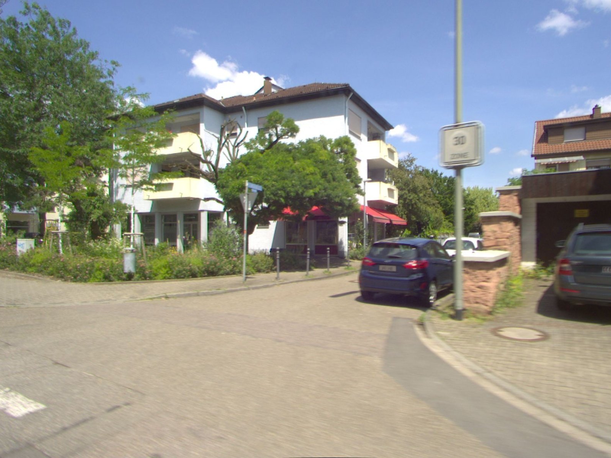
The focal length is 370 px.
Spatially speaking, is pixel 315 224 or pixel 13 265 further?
pixel 315 224

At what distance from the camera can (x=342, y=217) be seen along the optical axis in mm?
18336

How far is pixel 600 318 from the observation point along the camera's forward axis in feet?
19.6

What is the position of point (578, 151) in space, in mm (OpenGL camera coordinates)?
(20254, 5514, -26720)

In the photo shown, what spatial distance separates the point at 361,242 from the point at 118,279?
44.9 ft

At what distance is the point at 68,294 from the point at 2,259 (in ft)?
28.7

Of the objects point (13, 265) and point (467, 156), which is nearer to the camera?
point (467, 156)

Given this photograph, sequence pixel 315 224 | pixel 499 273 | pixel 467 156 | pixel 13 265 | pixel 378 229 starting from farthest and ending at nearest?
1. pixel 378 229
2. pixel 315 224
3. pixel 13 265
4. pixel 499 273
5. pixel 467 156

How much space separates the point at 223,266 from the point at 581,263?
10.6 metres

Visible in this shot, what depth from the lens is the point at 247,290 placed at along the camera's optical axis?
11.0m

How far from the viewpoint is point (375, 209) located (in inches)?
1056

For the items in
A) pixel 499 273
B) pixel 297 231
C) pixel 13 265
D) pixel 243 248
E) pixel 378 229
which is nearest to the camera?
pixel 499 273

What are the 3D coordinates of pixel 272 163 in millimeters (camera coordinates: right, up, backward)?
(-1277, 2442, -14689)

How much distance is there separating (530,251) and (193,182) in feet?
65.2

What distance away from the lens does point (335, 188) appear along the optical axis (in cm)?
1660

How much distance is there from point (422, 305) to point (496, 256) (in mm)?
2079

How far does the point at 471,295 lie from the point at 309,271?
10185 millimetres

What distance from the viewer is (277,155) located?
15.9 m

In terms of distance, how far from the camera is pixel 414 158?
32103 mm

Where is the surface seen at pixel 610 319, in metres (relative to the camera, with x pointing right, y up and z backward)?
(5.06, -1.43, -5.89)

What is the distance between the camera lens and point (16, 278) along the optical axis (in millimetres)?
12992

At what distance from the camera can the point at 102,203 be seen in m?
22.6

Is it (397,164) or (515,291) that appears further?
(397,164)
